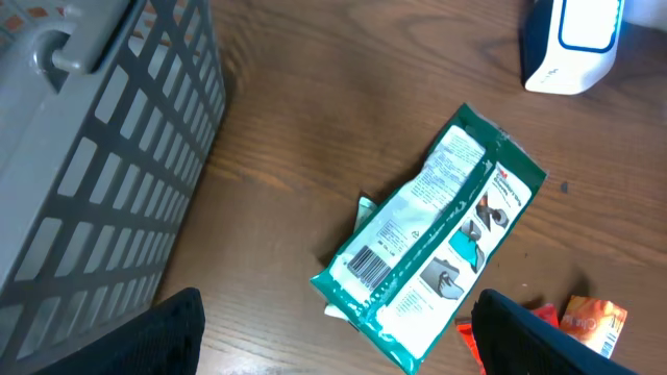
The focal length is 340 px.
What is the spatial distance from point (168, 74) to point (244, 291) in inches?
9.59

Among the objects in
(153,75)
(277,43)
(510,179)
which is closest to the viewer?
(153,75)

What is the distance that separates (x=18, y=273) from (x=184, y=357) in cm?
9.9

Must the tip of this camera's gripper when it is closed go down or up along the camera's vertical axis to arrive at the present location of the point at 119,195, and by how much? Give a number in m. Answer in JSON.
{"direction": "up", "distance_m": 0.030}

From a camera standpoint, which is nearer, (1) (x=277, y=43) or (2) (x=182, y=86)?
(2) (x=182, y=86)

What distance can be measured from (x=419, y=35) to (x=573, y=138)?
0.25 meters

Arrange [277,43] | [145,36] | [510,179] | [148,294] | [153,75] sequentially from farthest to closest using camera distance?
[277,43] → [510,179] → [148,294] → [153,75] → [145,36]

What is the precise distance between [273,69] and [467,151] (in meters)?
0.26

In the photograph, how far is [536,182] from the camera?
0.41 metres

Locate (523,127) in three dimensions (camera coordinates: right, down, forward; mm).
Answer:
(246, -79, 441)

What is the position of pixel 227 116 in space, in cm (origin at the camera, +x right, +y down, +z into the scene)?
(-12.9, -8.6, 40.2)

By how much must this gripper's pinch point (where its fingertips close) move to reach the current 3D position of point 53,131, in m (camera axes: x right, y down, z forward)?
(-0.109, -0.056, 0.035)

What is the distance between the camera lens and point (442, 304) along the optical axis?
1.145 feet

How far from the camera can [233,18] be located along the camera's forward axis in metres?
0.43

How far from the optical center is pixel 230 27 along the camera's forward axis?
16.76 inches

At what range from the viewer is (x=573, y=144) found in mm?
443

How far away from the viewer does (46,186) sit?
4.95 inches

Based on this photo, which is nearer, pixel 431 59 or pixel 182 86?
pixel 182 86

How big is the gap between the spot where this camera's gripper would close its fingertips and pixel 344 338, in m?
0.30

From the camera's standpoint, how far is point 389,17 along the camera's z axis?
45.3 centimetres

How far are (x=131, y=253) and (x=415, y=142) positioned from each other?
1.056 ft

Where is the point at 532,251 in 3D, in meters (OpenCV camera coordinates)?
(0.238, 0.077, 0.408)

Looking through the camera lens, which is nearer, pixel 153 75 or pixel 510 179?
pixel 153 75

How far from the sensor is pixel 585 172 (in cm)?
43.7

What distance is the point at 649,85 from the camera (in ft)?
1.56

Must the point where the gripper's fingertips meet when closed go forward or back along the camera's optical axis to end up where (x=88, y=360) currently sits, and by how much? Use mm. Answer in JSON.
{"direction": "back", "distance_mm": 36}

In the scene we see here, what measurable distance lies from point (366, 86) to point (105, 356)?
16.09 inches
